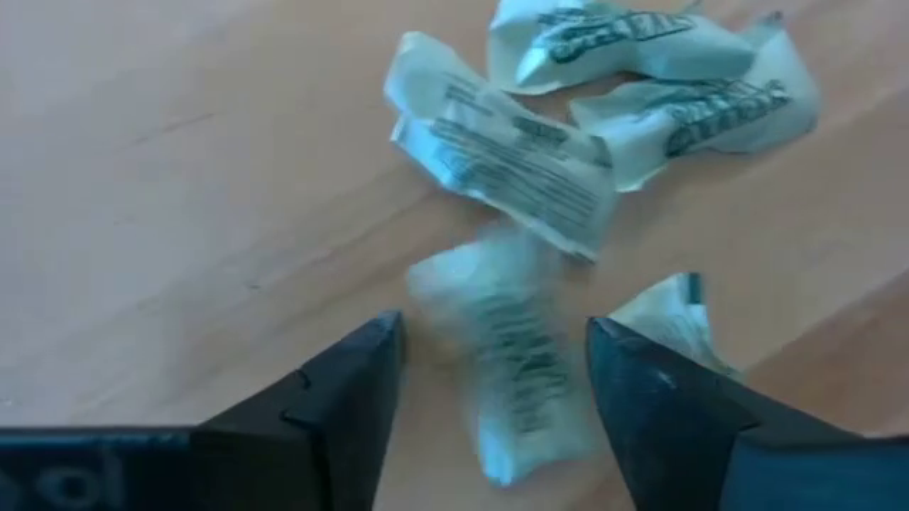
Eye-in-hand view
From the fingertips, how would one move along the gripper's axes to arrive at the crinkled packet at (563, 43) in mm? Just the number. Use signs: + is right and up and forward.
[14, 66, 20]

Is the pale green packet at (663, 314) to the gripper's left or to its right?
right

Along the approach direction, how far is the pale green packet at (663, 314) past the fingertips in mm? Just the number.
5

